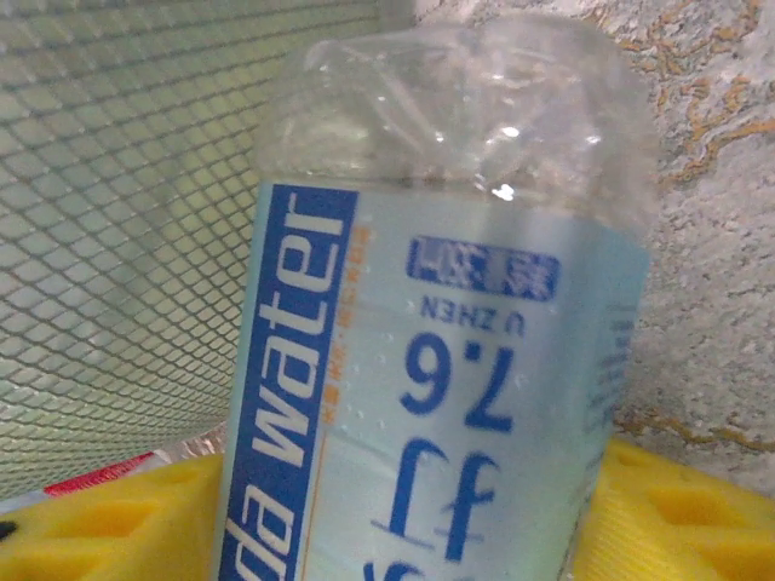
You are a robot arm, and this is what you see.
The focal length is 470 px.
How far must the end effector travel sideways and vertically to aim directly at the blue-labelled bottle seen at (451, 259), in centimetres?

Translate 0.6 cm right and 5.2 cm up.

